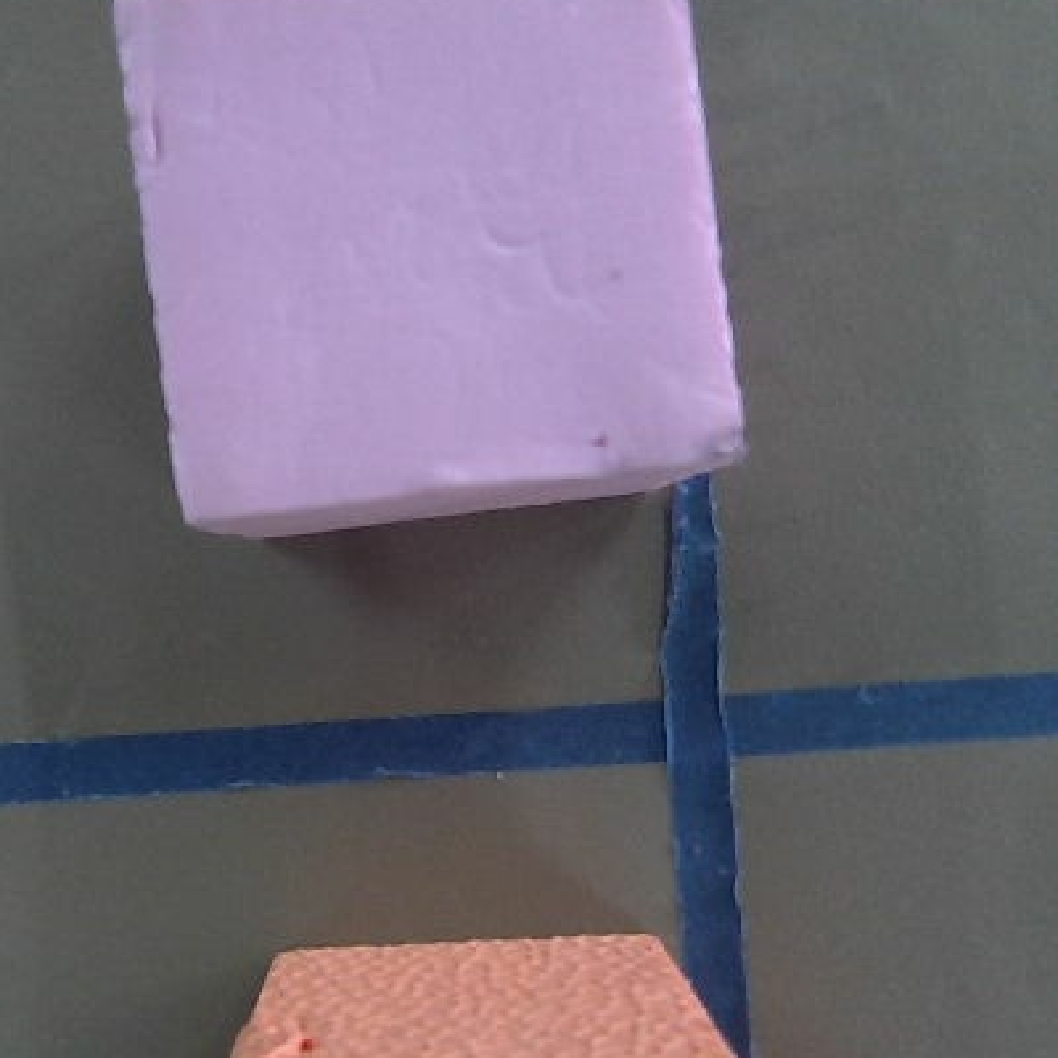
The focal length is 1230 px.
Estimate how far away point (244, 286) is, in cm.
13.4
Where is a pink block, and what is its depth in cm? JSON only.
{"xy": [427, 175], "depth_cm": 13.3}
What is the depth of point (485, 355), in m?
0.133
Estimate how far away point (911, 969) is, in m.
0.189
